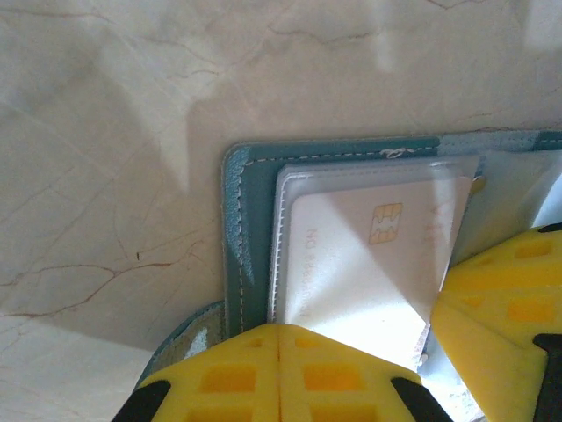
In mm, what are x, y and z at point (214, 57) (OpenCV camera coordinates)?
(-12, -30, 66)

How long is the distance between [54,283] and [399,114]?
0.293 feet

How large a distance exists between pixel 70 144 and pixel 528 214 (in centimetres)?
13.8

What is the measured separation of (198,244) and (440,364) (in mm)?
112

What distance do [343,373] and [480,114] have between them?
0.081 m

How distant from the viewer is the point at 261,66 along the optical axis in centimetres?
7.0

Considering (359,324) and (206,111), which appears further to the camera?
(359,324)

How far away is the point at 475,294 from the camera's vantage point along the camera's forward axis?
10.0cm

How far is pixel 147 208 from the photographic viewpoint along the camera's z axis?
0.238 ft

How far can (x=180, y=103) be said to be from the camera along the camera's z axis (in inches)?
2.62

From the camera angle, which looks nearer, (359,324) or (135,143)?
(135,143)

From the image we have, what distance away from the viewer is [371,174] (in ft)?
0.272

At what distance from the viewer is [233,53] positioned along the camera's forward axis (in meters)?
0.067

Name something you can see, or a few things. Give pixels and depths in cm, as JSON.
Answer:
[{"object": "smooth credit card", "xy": [369, 273], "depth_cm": 9.5}, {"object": "stitched leathery card holder", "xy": [235, 229], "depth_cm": 8.0}]

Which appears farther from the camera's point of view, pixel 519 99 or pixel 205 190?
pixel 519 99

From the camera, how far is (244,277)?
0.085m

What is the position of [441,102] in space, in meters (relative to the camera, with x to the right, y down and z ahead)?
(0.044, -0.029, 0.091)

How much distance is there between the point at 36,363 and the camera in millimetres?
77
